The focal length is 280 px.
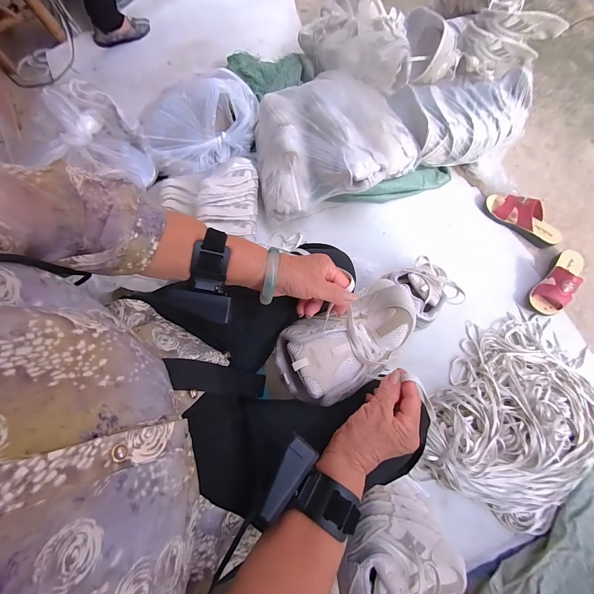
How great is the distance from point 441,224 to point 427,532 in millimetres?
796

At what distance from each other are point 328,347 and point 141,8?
1649 mm

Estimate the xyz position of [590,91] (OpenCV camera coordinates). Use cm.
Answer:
(113.0, -78.9, 108.9)

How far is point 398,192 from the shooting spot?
911 millimetres

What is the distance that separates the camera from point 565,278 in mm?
782

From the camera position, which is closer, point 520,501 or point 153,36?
point 520,501

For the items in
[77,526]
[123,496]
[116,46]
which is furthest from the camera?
[116,46]

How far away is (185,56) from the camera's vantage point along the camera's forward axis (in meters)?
1.113

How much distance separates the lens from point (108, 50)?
1.179 m

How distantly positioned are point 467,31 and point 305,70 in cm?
51.8

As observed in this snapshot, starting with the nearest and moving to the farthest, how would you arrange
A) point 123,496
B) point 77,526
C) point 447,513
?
point 77,526
point 123,496
point 447,513

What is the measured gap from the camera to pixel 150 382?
0.686 feet

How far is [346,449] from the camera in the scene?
27.7 cm

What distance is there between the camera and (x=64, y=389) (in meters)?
0.163

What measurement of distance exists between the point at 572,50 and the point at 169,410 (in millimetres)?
1860

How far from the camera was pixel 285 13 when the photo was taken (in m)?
1.171

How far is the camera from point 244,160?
847mm

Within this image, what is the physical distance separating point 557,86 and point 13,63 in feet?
7.141

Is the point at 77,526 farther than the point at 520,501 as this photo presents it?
No

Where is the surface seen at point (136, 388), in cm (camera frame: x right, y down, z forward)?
(-11.2, 6.4, 19.8)

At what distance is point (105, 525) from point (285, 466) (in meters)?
0.138

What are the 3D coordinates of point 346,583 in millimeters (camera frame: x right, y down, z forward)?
(67, 388, 384)

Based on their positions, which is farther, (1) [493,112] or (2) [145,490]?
(1) [493,112]
